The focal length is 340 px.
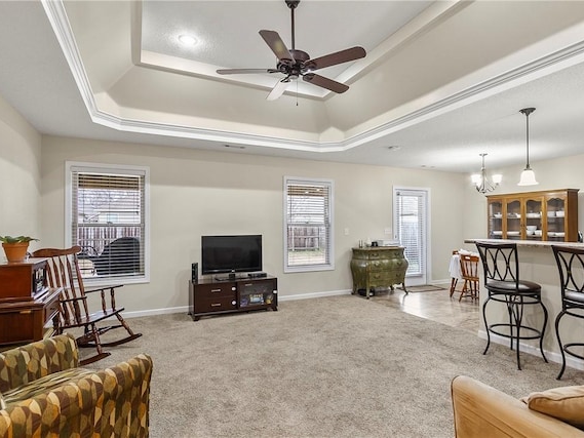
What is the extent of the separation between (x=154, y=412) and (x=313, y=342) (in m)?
1.80

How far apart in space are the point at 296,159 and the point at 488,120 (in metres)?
3.05

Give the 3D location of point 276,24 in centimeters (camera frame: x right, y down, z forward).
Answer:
(-14, -187, 327)

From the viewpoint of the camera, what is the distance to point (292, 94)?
479 centimetres

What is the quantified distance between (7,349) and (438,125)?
15.0 ft

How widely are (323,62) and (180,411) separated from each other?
2794 mm

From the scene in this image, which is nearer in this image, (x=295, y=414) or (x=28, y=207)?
(x=295, y=414)

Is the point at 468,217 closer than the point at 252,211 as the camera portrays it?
No

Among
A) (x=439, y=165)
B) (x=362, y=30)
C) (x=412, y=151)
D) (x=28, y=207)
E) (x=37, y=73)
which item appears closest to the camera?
(x=37, y=73)

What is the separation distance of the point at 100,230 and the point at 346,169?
164 inches

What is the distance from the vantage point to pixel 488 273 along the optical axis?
346cm

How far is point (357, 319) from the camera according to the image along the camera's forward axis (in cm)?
460

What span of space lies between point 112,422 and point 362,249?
196 inches

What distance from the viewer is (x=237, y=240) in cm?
525

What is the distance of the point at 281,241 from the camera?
5.82m

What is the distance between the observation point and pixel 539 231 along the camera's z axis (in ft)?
19.7

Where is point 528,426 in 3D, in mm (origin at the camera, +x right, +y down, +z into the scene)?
(734, 644, 1026)

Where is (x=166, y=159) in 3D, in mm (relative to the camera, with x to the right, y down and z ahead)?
(-1857, -887, 5141)

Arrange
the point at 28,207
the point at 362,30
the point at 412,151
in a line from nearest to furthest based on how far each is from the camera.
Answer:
the point at 362,30 → the point at 28,207 → the point at 412,151

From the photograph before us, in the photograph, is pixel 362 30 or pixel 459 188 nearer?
pixel 362 30

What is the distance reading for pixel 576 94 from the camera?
3141 millimetres

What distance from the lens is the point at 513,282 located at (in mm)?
3105

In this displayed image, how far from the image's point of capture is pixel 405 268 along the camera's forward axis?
6.31 m
